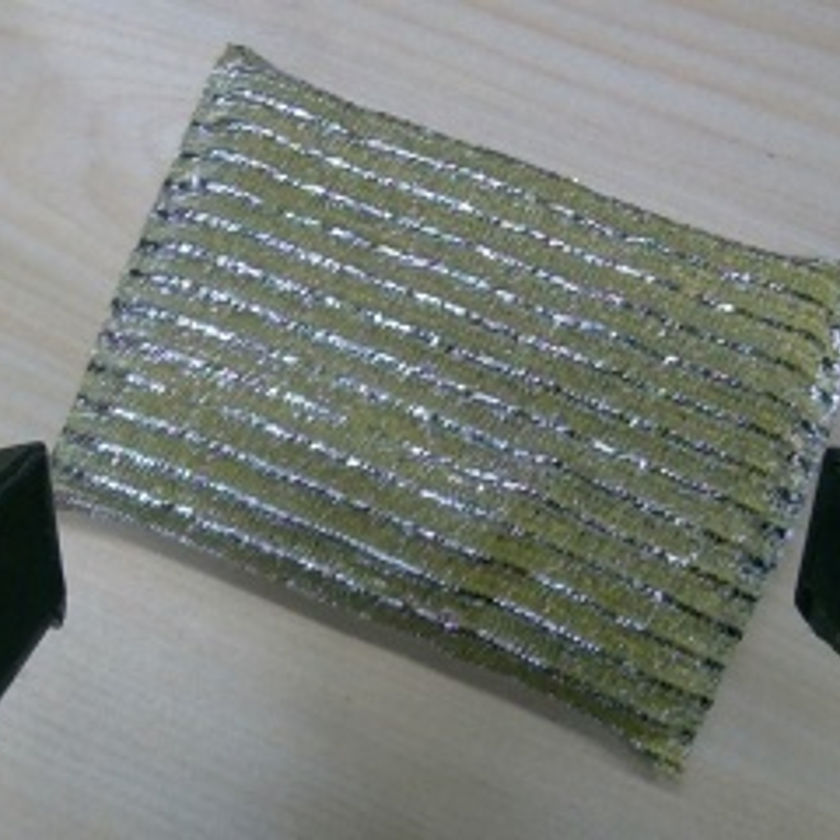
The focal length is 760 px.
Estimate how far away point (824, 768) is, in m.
0.13
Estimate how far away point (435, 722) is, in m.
0.14
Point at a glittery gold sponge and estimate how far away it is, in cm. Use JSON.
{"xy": [460, 390], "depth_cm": 12.7}
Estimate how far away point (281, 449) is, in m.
0.13
